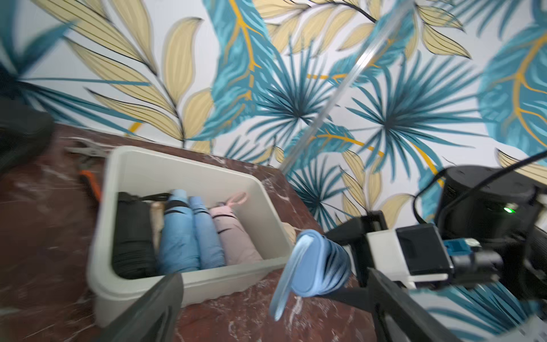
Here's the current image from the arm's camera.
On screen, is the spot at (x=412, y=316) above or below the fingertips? below
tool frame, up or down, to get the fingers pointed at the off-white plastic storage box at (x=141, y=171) down
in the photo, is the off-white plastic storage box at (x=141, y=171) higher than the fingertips yes
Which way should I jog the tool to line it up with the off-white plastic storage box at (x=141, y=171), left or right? left
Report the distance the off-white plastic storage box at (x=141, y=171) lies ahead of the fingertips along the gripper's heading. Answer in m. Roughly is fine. 0.23 metres
